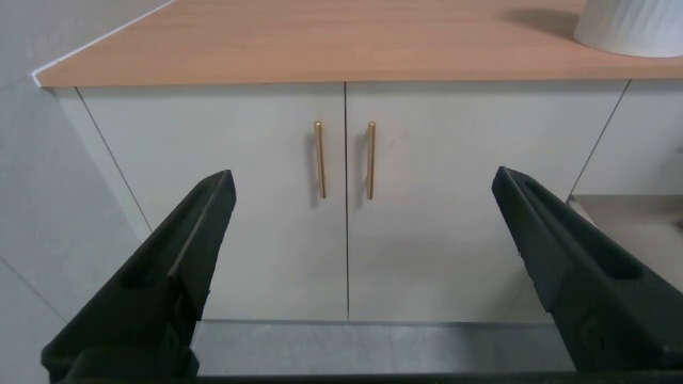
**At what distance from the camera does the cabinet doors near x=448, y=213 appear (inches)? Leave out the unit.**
27.0

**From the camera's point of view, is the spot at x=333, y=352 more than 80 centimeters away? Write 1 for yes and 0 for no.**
1

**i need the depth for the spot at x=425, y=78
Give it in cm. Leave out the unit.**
49.5

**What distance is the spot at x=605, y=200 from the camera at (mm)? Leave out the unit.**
713

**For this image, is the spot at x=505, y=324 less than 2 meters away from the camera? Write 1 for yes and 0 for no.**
1

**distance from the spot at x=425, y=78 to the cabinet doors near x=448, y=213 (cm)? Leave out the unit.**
29.3

